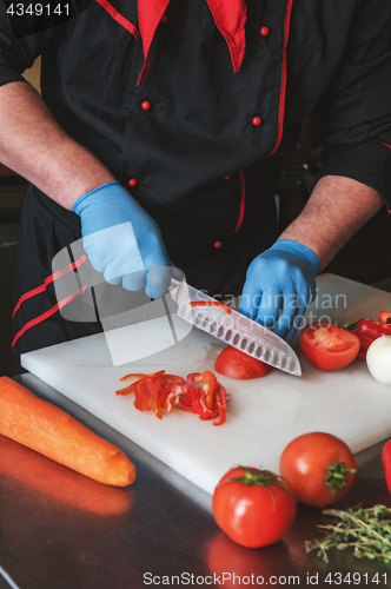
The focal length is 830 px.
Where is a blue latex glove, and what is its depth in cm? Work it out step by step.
Position in the image: (123, 239)
Endpoints: (91, 191), (160, 295)
Size in the image = √((160 - 91)² + (295 - 191)²) = 125 px
Actual size ≈ 14.5 cm
Depth = focal length × actual size / size in the image = 830 × 14.5 / 125 = 96.3 cm
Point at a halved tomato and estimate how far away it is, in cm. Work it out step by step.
Position in the image: (329, 345)
Endpoints: (300, 338), (357, 353)
Size in the image = √((357 - 300)² + (353 - 338)²) = 59 px
Actual size ≈ 6.6 cm
Depth = focal length × actual size / size in the image = 830 × 6.6 / 59 = 92.8 cm
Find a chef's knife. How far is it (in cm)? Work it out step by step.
Position in the image: (233, 328)
Endpoints: (169, 288), (300, 369)
Size in the image = √((300 - 169)² + (369 - 288)²) = 154 px
Actual size ≈ 17.7 cm
Depth = focal length × actual size / size in the image = 830 × 17.7 / 154 = 95.4 cm
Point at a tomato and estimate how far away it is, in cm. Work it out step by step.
Position in the image: (253, 507)
Endpoints: (218, 484), (289, 529)
Size in the image = √((289 - 218)² + (529 - 484)²) = 84 px
Actual size ≈ 6.8 cm
Depth = focal length × actual size / size in the image = 830 × 6.8 / 84 = 67.2 cm
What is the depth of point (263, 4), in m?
1.003
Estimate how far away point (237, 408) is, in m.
0.874
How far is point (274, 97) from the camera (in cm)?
101.8
